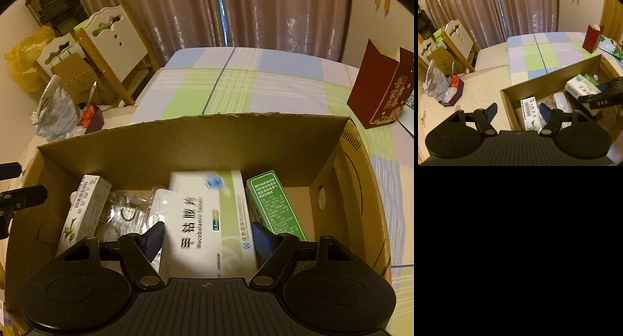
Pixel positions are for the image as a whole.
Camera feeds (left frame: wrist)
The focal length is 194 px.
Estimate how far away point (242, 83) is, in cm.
33.3
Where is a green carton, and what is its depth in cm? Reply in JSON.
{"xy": [274, 204], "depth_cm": 16.9}
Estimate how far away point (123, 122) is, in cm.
75.6
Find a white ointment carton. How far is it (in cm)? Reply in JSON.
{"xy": [83, 207], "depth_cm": 19.9}
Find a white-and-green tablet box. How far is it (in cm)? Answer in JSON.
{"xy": [207, 207], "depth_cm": 13.0}
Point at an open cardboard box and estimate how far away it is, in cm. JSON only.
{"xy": [196, 134], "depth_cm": 15.2}
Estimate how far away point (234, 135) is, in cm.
14.9
